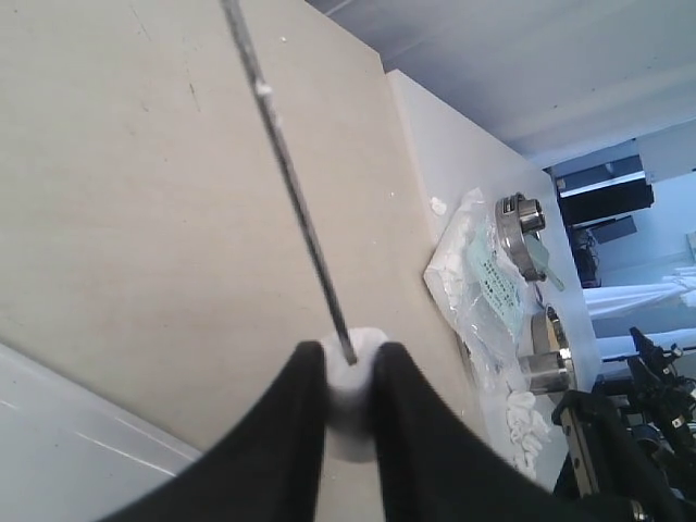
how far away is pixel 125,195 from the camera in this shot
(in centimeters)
Roughly 34.4 cm
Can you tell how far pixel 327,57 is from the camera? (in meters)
Roughly 0.695 m
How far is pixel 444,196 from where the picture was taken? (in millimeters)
Roughly 890 mm
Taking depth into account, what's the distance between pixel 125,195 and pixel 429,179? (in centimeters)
Roughly 56.8 cm
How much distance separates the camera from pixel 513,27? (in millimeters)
Roughly 1046 mm
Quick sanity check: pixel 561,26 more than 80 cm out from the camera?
Yes
